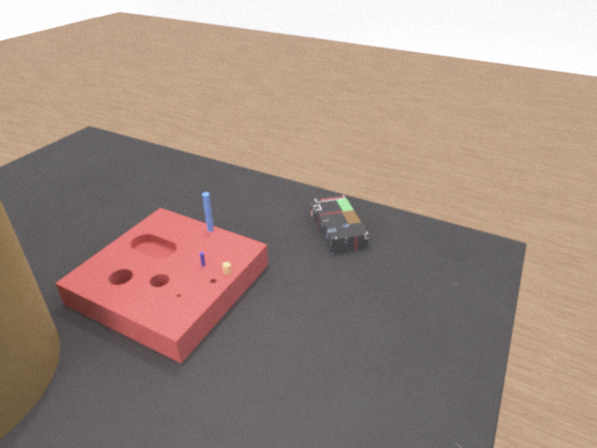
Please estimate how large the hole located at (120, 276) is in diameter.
Around 0.027 m
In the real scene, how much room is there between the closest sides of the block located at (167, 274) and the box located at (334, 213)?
Around 0.086 m
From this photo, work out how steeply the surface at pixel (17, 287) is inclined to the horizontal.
Around 89 deg
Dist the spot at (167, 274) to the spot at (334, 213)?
Around 0.247 m
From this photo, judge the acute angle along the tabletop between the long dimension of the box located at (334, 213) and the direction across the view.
Around 75 deg
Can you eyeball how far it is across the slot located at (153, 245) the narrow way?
Around 0.035 m
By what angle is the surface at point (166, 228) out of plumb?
Around 90 deg
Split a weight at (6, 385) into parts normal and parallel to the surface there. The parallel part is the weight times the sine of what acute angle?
Around 89 deg
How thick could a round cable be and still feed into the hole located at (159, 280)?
Around 0.023 m
